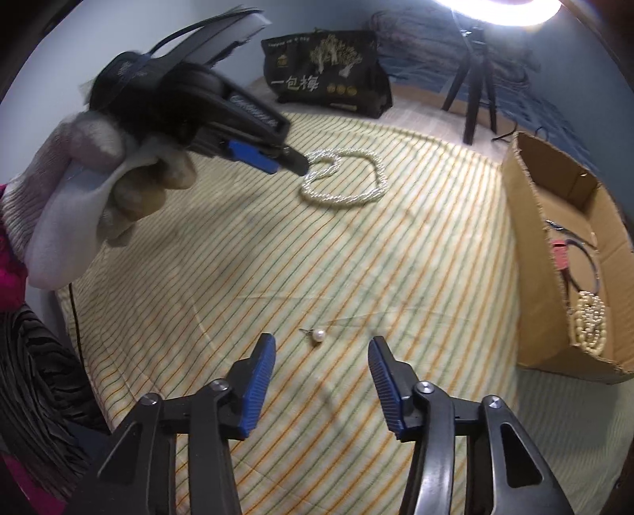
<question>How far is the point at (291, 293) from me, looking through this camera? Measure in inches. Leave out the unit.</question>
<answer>7.0</answer>
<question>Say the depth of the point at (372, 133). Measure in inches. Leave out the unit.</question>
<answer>11.1</answer>
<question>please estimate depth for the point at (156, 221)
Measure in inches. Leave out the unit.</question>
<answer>9.8</answer>
